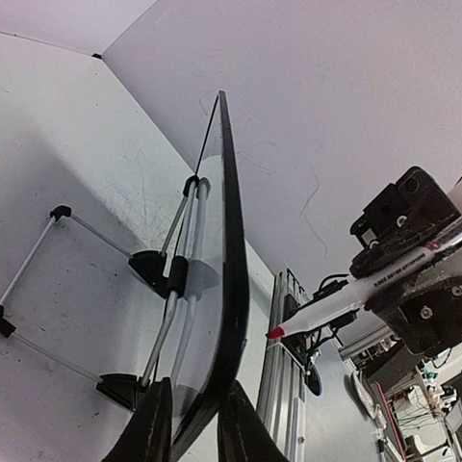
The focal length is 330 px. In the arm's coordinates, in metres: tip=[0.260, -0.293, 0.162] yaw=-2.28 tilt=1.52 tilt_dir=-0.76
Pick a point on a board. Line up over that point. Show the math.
Board: pixel (231, 241)
Where the gripper would land: (15, 457)
Offset right in the image ≈ -0.024 m (as if seen from straight overhead; perspective puts the point's pixel right of the landing spot)
Offset up in the image ≈ 0.023 m
Image right, in the arm's axes = (cos(yaw), sin(yaw)) = (cos(-2.28), sin(-2.28)) = (-0.651, -0.759)
Image up, in the arm's axes = (-sin(yaw), cos(yaw)) = (0.759, -0.651)
Move = offset right × image right + offset up × image up = -0.024 × (-0.651, -0.759) + 0.023 × (0.759, -0.651) = (0.033, 0.003) m
Goal = tip + move = (0.260, -0.293) + (0.033, 0.003) = (0.293, -0.290) m
Distance to move = √(0.033² + 0.003²) = 0.033 m
Already lined up (within 0.02 m)? 0.033 ≥ 0.02, so no
